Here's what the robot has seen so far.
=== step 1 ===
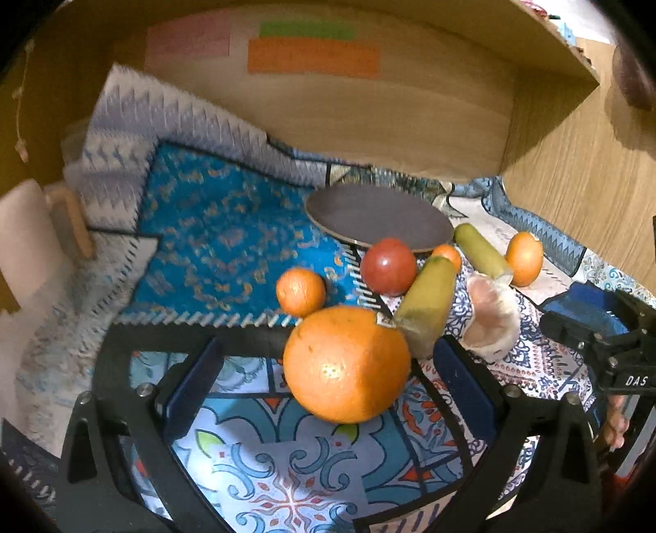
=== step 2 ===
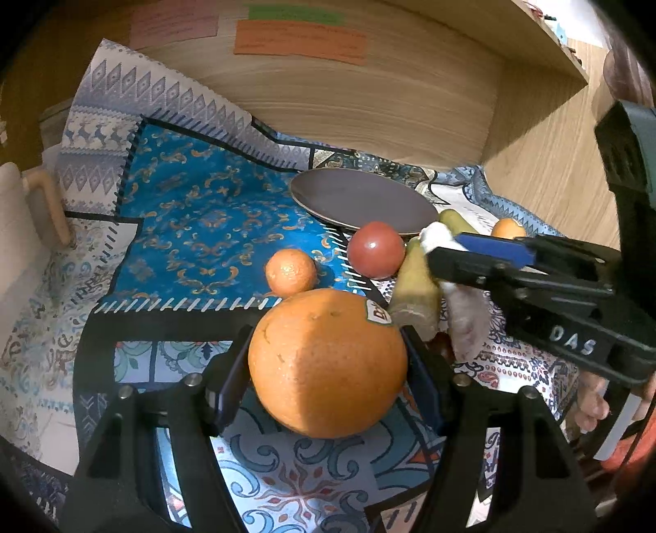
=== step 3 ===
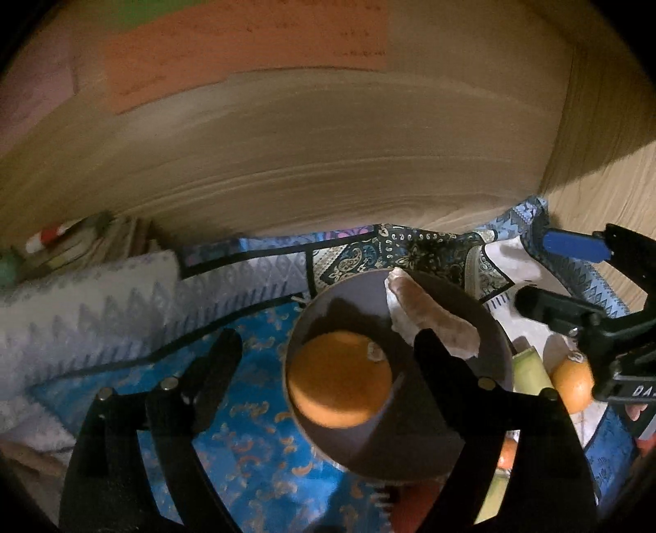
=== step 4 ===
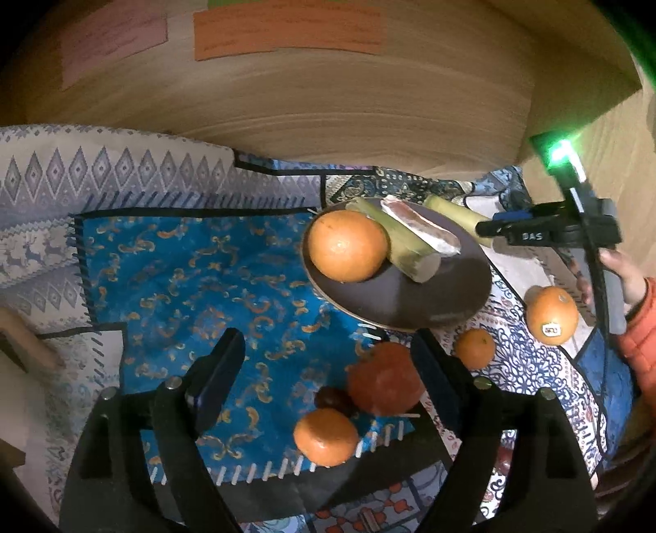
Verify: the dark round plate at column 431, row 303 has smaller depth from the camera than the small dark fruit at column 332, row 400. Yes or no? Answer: No
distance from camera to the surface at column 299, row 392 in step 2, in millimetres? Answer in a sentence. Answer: Its depth is about 73 millimeters.
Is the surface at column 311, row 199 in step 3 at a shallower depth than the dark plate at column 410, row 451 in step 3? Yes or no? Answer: No
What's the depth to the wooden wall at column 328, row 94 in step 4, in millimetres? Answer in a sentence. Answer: The camera is 238 millimeters from the wooden wall at column 328, row 94 in step 4.
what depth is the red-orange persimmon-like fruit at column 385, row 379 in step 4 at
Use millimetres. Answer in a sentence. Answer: Its depth is about 130 millimeters.
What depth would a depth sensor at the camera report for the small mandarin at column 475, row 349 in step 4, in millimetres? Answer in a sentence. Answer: It's about 158 millimeters away.
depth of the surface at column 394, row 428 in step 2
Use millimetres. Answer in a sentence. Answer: The camera is 108 millimeters from the surface at column 394, row 428 in step 2.
